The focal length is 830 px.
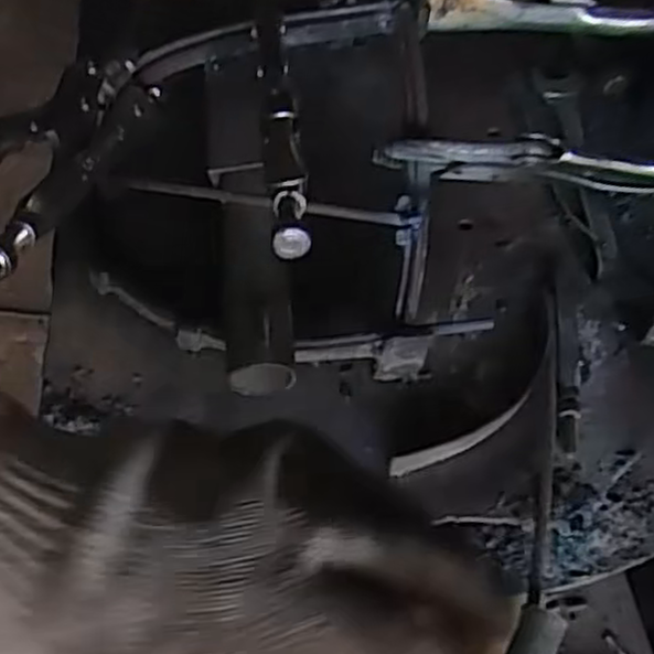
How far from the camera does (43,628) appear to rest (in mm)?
213

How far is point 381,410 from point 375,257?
0.09 meters

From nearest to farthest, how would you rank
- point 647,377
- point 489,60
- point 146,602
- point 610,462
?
1. point 146,602
2. point 610,462
3. point 647,377
4. point 489,60

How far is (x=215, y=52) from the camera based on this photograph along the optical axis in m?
0.40

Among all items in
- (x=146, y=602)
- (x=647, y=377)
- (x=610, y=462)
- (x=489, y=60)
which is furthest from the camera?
(x=489, y=60)

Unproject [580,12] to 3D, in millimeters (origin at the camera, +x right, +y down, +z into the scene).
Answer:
(128, -160, 429)

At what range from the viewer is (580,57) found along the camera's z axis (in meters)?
0.57

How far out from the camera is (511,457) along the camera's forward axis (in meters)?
0.41

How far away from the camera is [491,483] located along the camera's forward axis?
0.40 metres

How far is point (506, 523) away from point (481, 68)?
0.34 meters

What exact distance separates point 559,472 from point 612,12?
0.765 ft

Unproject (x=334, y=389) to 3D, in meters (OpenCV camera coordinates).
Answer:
(0.004, 0.032, 0.421)

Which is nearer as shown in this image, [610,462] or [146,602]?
[146,602]

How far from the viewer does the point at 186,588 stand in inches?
8.60

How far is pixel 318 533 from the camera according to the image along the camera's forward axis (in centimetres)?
24.1

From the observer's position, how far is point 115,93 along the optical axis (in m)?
0.38

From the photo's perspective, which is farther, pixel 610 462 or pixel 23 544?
pixel 610 462

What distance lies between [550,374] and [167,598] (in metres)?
0.26

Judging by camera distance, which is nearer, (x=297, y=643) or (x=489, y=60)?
(x=297, y=643)

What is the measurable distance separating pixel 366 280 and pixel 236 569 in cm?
25.7

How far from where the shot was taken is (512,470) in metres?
0.41

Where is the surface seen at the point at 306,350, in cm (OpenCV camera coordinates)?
(-1.1, 1.1, 41.4)

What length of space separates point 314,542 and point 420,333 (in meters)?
0.17
